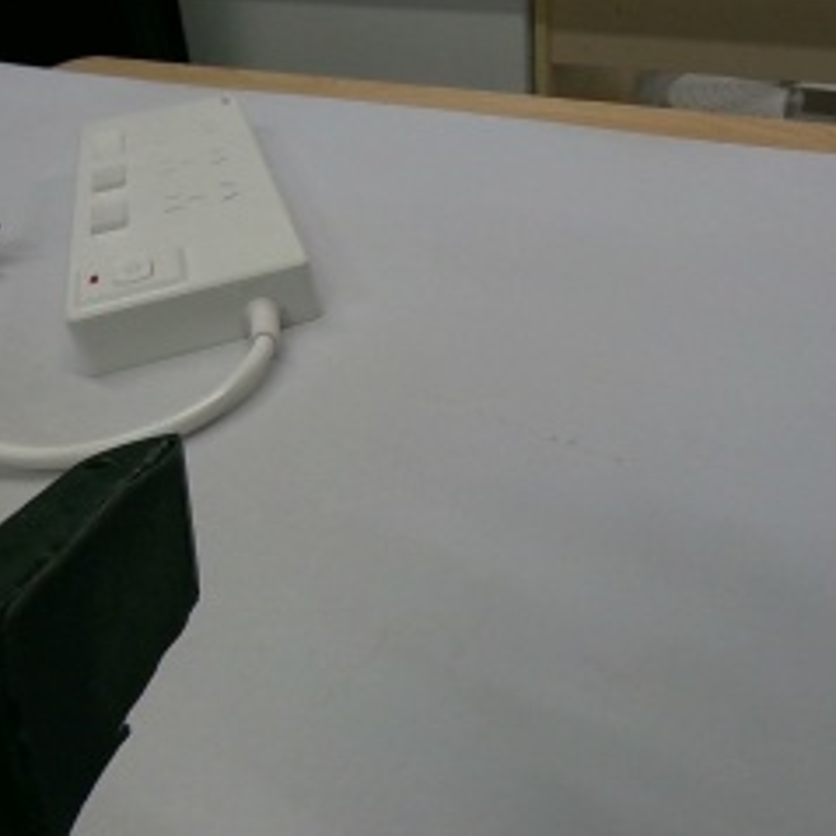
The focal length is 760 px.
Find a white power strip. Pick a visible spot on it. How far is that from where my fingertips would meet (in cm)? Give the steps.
Where the fingertips would meet: pixel (517, 460), depth ≈ 11.2 cm
White power strip: pixel (187, 250), depth ≈ 28.6 cm
Ahead = object depth − fingertip depth = 28.6 − 11.2 = 17.4 cm
Right of the fingertips ≈ -11.0 cm
Down from the fingertips ≈ -6.9 cm
Distance = √(ahead² + right² + down²) = √(17.4² + (-11.0)² + (-6.9)²) = 21.7 cm
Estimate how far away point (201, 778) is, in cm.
15.5
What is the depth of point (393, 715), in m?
0.163
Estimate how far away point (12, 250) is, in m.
0.356
